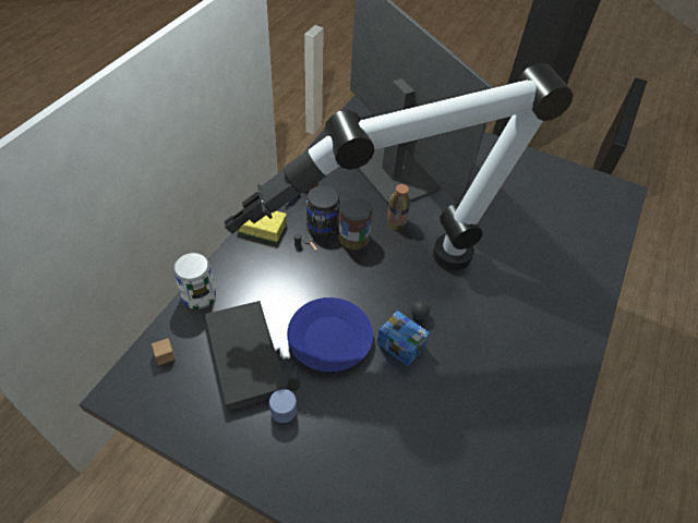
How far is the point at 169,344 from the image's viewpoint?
114.2 cm

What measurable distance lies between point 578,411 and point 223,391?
703 millimetres

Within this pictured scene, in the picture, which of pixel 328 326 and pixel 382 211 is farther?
pixel 382 211

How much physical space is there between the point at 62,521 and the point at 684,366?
2.266m

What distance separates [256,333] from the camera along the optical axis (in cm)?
117.4

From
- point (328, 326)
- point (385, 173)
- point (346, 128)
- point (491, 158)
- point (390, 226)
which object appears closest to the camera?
point (346, 128)

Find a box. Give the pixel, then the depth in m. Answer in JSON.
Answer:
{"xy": [402, 338], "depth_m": 1.153}

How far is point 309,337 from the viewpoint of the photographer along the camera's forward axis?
3.949ft

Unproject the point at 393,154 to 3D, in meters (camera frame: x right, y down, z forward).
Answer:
(0.113, -0.276, 1.457)

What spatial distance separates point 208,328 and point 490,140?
3.223 feet

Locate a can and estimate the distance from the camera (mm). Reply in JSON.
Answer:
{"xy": [194, 280], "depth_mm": 1157}

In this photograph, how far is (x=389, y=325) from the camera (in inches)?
46.10

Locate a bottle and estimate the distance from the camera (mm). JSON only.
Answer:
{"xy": [398, 208], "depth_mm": 1355}

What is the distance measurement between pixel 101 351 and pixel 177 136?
2.198ft

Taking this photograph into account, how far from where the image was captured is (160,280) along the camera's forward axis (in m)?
1.815

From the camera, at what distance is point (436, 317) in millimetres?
1256

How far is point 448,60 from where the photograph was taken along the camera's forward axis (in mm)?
1162

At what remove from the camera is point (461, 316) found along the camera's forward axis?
49.64 inches

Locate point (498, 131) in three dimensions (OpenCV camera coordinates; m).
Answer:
(0.732, -0.636, 2.769)

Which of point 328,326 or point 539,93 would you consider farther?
point 328,326
